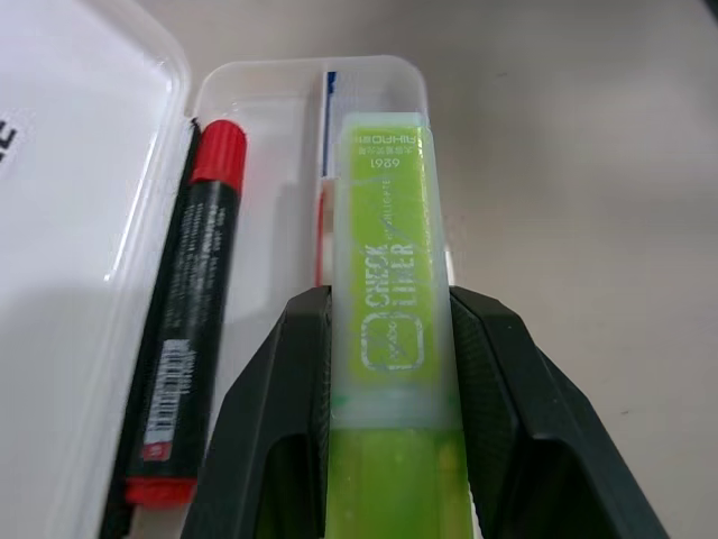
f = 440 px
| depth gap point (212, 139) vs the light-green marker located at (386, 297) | 6.4 cm |
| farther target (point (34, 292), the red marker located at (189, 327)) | the red marker located at (189, 327) |
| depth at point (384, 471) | 7.7 cm |
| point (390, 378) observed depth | 8.1 cm |
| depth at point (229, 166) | 14.8 cm |
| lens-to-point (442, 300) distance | 8.9 cm |
